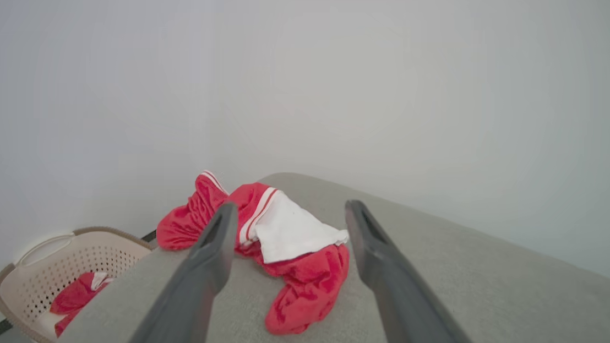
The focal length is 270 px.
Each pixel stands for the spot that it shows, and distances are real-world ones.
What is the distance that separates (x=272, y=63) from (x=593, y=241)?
2.795 ft

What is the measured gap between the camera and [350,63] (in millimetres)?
630

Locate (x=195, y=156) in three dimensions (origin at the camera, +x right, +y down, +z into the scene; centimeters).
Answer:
(-36.0, -5.0, 87.4)

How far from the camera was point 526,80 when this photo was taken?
0.527m

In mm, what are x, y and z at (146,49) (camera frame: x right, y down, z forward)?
(-380, -292, 619)

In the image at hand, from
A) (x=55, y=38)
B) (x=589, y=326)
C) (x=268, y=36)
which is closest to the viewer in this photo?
(x=589, y=326)

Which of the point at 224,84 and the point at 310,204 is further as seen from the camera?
the point at 224,84

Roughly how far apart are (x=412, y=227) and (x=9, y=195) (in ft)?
2.394

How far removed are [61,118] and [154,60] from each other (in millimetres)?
246

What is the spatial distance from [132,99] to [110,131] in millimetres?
93

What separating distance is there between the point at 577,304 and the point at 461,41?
476 mm

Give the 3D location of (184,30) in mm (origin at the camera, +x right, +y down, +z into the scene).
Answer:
(-320, -374, 690)

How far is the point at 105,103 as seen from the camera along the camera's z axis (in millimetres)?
576

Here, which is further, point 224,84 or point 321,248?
point 224,84

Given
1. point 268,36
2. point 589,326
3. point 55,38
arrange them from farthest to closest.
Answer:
point 268,36 → point 55,38 → point 589,326

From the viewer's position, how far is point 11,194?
0.473 metres

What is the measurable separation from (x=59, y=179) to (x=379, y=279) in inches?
28.25

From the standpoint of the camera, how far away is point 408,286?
6.6 cm

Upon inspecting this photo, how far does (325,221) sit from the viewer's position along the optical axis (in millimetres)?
387

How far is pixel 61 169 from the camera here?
1.764ft

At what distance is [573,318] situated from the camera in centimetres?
28.8

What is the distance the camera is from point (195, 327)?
0.061 meters

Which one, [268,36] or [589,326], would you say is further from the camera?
[268,36]
